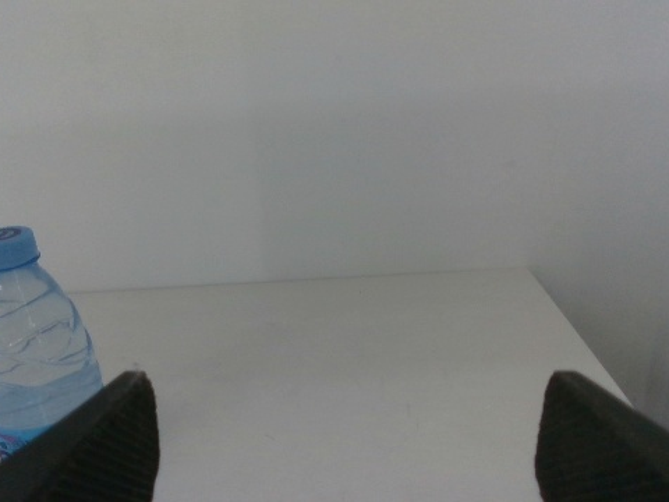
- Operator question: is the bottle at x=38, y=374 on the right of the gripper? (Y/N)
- N
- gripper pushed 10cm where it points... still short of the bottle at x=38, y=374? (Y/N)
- Y
